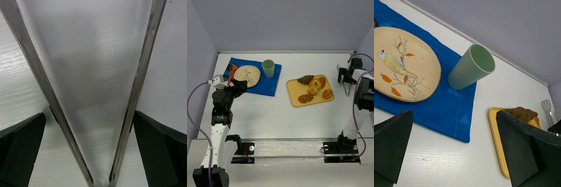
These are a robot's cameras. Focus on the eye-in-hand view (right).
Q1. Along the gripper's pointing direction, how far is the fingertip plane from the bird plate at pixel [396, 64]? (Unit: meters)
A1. 0.20 meters

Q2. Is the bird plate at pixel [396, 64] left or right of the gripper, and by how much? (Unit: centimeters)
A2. 15 centimeters to the left

